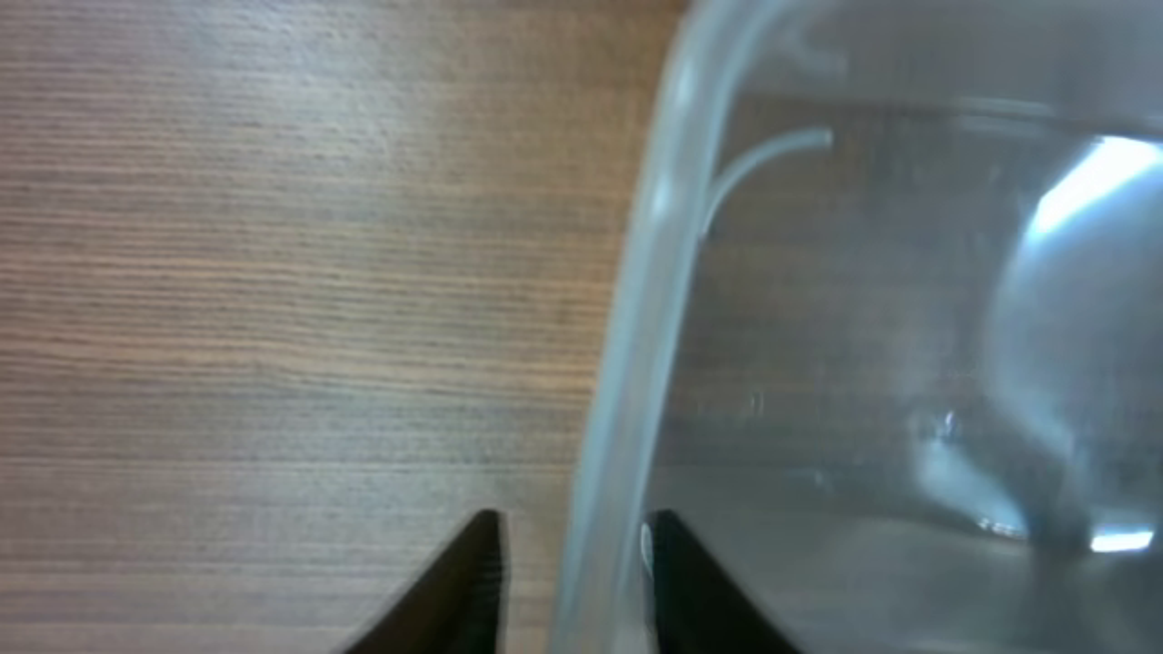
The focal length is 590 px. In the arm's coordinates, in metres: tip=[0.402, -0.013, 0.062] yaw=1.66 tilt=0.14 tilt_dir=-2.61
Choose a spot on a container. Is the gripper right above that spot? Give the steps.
Container: pixel (878, 400)
Where the gripper would land: (597, 365)
Error right in the image ≈ 0.080 m
Error up in the image ≈ -0.009 m
Image right, in the arm's axes = (cos(yaw), sin(yaw)) = (cos(1.66), sin(1.66)) = (-0.089, 0.996)
Image up, in the arm's axes = (-sin(yaw), cos(yaw)) = (-0.996, -0.089)
Move = error right × image right + error up × image up = 0.080 × (-0.089, 0.996) + (-0.009) × (-0.996, -0.089) = (0.002, 0.080) m
Target = tip + move = (0.402, -0.013) + (0.002, 0.080) = (0.404, 0.067) m
Distance to move = √(0.002² + 0.080²) = 0.080 m
Lined up (within 0.02 m)? 0.080 ≥ 0.02, so no
